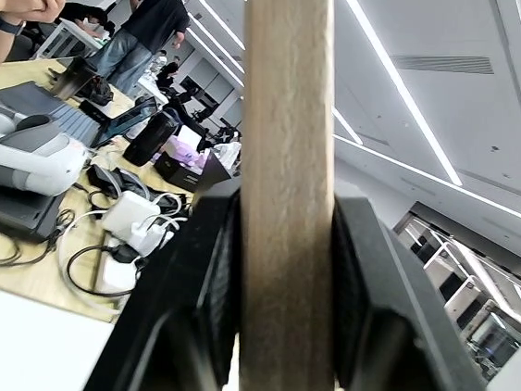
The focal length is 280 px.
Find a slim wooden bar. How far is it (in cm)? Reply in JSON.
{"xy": [288, 154], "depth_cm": 6.9}
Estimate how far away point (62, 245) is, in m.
0.460
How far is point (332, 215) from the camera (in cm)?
7.0
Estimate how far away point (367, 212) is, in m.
0.070
